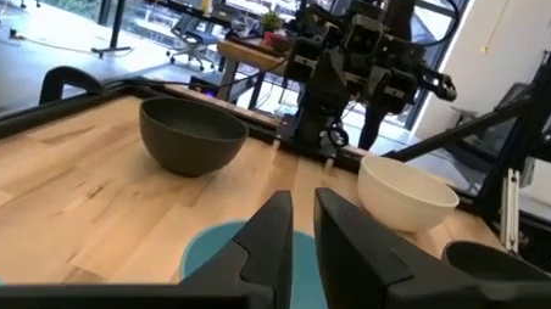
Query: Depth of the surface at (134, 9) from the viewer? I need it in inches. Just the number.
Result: 194.1
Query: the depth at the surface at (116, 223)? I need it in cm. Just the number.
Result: 39.4
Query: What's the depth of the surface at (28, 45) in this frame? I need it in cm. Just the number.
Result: 391.9
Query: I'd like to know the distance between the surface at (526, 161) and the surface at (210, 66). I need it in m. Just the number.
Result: 4.742
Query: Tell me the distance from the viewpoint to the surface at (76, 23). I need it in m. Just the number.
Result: 4.887
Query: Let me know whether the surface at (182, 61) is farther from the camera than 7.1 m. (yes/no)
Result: no
